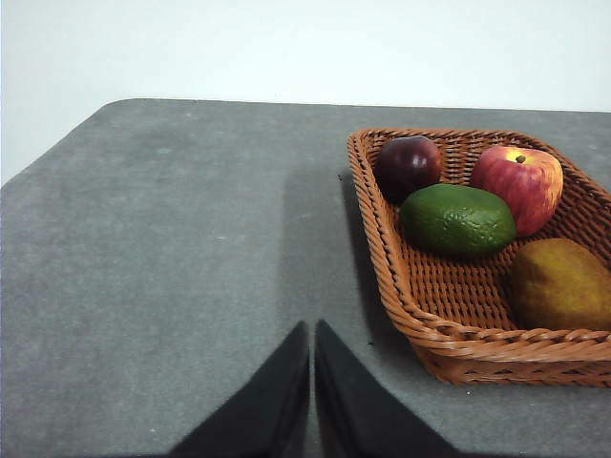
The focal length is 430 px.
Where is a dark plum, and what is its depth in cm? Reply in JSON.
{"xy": [407, 166], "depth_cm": 37.8}
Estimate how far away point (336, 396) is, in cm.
8.3
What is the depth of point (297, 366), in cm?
9.4
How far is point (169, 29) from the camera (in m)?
0.629
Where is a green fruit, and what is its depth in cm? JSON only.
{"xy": [458, 218], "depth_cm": 31.0}
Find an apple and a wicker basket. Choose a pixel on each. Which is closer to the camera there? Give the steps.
Apple: pixel (517, 186), depth ≈ 33.3 cm
Wicker basket: pixel (449, 334), depth ≈ 20.5 cm
Depths: 20.5 < 33.3
Closer to the camera: wicker basket
